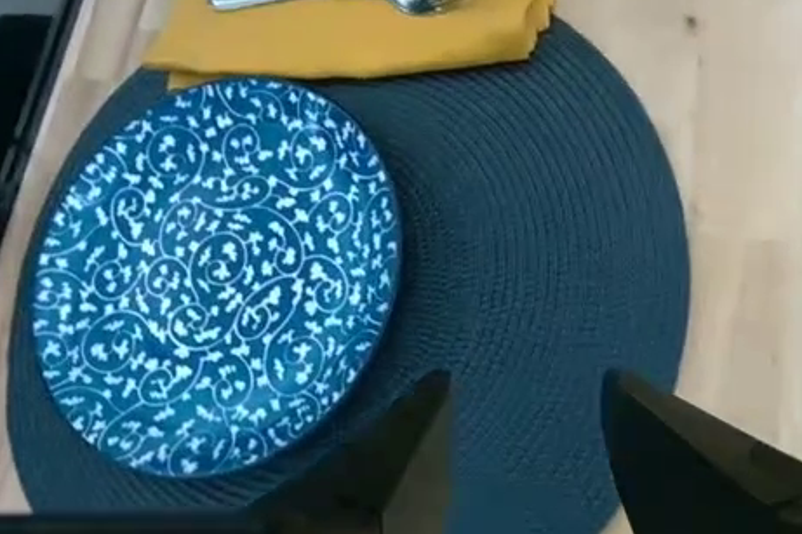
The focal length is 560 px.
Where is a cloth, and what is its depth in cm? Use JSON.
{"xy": [336, 35], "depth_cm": 32.0}
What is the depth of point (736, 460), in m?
0.068
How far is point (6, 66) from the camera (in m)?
0.388
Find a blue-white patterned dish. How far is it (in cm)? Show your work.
Location: (220, 254)
Edge pixels: (71, 424), (362, 132)
Apparent size = sqrt((362 - 71)^2 + (424 - 132)^2) = 412 px
Actual size ≈ 21.1 cm
Distance = focal length * actual size / apparent size = 560 * 21.1 / 412 = 28.7 cm
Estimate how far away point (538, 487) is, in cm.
24.7
